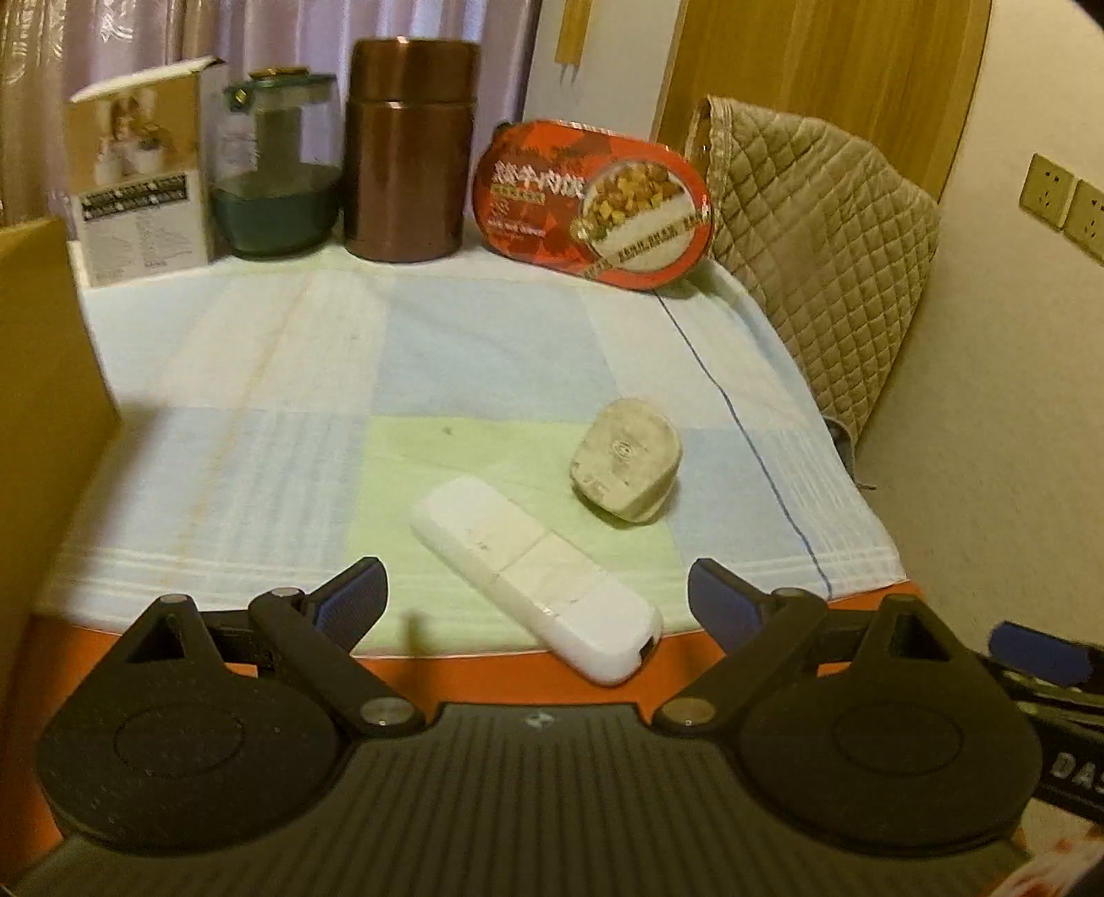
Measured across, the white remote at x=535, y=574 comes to 1.5 inches.
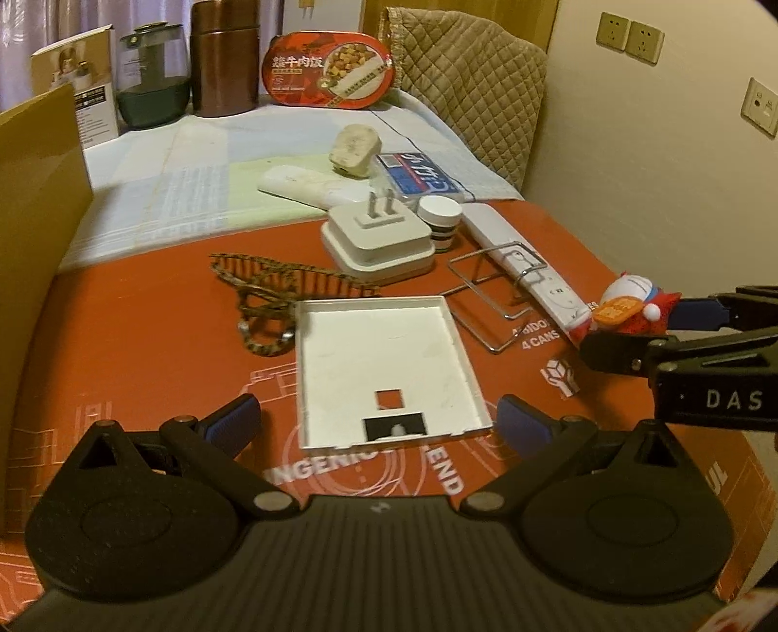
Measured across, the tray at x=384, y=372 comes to 3.5 inches.
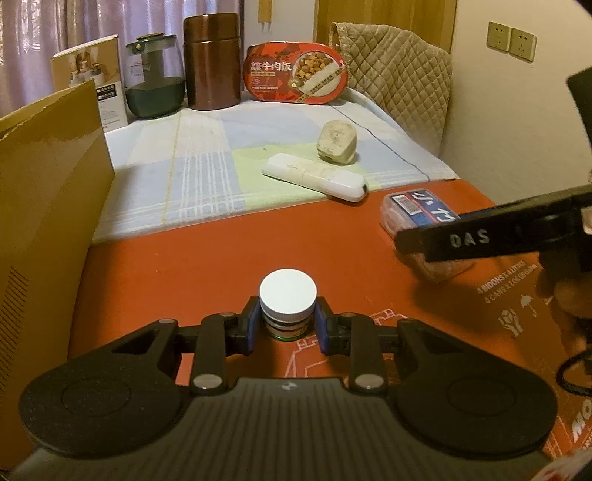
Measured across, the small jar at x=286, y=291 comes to 1.1 inches.
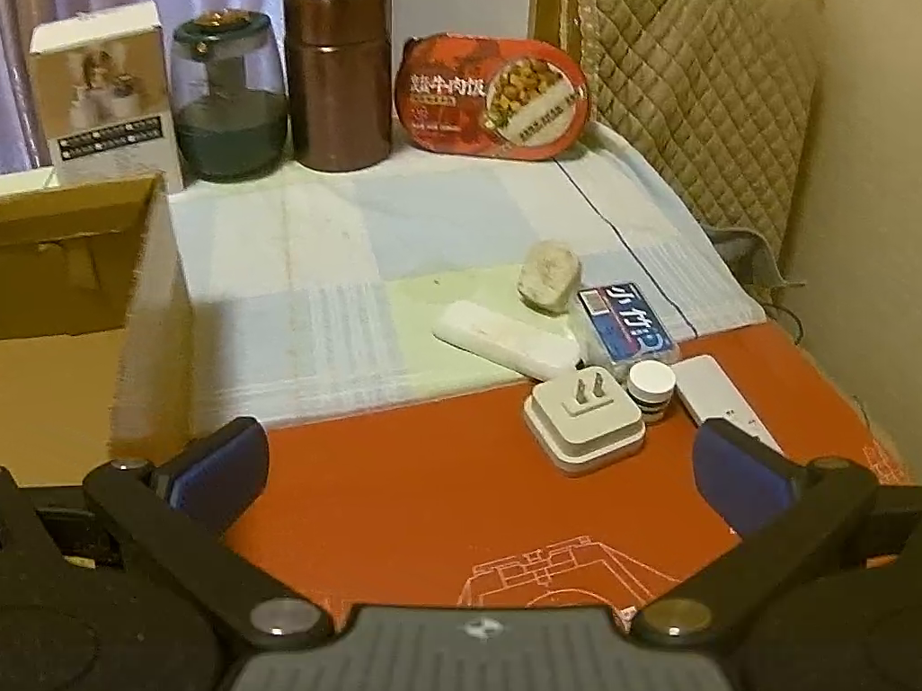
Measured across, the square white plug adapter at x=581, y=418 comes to 2.5 inches.
